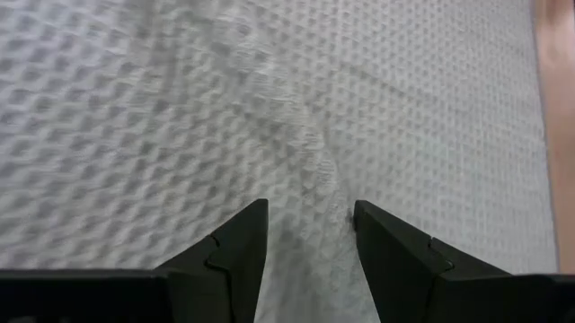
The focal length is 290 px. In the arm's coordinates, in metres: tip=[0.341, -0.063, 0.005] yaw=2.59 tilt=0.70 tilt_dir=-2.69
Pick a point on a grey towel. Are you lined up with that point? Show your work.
Grey towel: pixel (269, 90)
Where the gripper would land if it went straight down: (300, 216)
Gap right in the picture ≈ -0.016 m
Gap up in the picture ≈ 0.052 m
Picture right, in the arm's axes = (cos(yaw), sin(yaw)) = (cos(2.59), sin(2.59)) = (-0.852, 0.524)
Picture up, in the arm's axes = (-sin(yaw), cos(yaw)) = (-0.524, -0.852)
Move = gap right × picture right + gap up × picture up = -0.016 × (-0.852, 0.524) + 0.052 × (-0.524, -0.852) = (-0.014, -0.053) m
Target = tip + move = (0.341, -0.063) + (-0.014, -0.053) = (0.327, -0.116) m
Length of the move = √((-0.014)² + (-0.053)²) = 0.055 m
Lined up (within 0.02 m)? 0.055 ≥ 0.02, so no
